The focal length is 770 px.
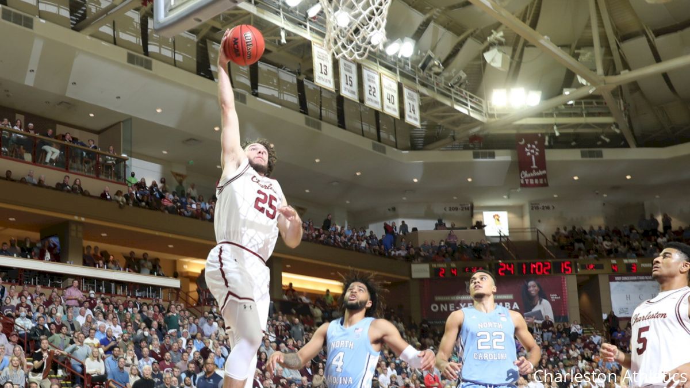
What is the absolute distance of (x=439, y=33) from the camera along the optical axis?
27.3 meters

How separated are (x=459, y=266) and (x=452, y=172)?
4197 millimetres

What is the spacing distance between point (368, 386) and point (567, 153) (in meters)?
27.5

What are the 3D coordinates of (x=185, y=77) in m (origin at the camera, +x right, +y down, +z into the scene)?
(-4.86, -3.54, 23.34)

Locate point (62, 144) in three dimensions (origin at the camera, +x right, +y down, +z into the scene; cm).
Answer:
(-798, -140, 2169)

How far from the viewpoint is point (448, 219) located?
128ft

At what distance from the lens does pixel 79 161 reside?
2239 centimetres

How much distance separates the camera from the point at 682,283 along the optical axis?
6.54 meters

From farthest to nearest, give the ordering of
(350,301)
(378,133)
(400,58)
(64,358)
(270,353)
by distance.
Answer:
(378,133)
(400,58)
(270,353)
(64,358)
(350,301)

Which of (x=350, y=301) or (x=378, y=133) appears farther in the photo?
(x=378, y=133)

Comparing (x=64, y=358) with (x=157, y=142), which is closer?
(x=64, y=358)

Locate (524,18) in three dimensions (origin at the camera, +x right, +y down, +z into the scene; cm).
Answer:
(664, -648, 2834)

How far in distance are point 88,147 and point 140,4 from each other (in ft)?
15.1

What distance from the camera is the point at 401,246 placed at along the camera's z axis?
112 ft

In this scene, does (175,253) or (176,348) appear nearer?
(176,348)

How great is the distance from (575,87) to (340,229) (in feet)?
37.9

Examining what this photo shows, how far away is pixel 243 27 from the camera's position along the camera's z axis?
600 centimetres

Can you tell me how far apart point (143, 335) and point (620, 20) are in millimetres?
21102

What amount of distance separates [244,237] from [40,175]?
17862mm

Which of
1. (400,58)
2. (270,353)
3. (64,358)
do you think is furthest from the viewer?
(400,58)

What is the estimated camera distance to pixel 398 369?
18188 mm

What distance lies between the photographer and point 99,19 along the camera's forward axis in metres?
20.7

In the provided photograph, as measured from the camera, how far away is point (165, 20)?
6.36 m
